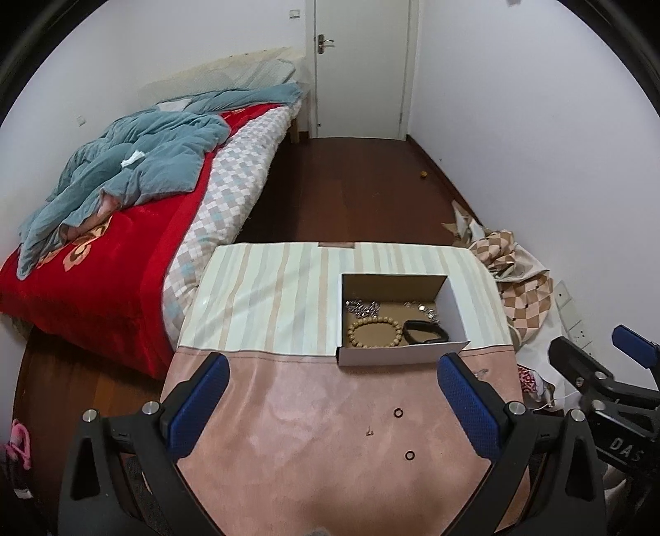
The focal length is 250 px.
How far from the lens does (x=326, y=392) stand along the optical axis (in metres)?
0.32

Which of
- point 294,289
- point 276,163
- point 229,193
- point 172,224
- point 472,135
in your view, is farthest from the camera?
point 276,163

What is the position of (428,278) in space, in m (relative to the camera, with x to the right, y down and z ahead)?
(0.148, -0.002, 0.369)

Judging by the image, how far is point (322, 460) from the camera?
0.26 m

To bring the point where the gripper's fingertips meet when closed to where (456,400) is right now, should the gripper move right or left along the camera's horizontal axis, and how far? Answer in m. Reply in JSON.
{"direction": "right", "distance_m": 0.051}

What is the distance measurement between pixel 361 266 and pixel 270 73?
1.93 meters

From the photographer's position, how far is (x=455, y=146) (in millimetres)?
1290

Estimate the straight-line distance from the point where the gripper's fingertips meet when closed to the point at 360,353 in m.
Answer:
0.18

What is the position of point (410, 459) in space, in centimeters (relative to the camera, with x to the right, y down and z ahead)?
(10.1, 23.1, 25.4)

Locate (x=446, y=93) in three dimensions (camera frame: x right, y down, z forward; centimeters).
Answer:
(74.8, -121.7, 119.3)

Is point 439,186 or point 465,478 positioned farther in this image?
point 439,186

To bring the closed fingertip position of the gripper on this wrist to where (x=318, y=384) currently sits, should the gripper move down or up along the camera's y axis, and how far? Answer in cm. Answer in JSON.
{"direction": "down", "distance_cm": 10.8}

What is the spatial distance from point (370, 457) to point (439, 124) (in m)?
1.90

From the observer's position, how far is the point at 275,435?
0.28 m

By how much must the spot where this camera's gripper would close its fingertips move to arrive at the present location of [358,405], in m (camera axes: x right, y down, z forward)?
(0.035, 0.132, 0.177)

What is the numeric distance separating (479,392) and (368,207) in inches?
53.25

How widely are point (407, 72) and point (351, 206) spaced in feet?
4.85

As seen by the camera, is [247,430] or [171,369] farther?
[171,369]

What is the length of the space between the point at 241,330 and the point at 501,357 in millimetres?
430

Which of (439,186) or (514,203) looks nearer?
(514,203)

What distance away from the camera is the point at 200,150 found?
2.091ft

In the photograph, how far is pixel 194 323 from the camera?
1.237 feet

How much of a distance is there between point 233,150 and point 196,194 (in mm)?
311

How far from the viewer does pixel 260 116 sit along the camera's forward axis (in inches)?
44.39

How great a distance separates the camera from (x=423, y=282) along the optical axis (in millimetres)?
377

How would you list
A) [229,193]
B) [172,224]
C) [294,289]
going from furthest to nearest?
[229,193]
[172,224]
[294,289]

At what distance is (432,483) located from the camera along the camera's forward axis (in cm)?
22.9
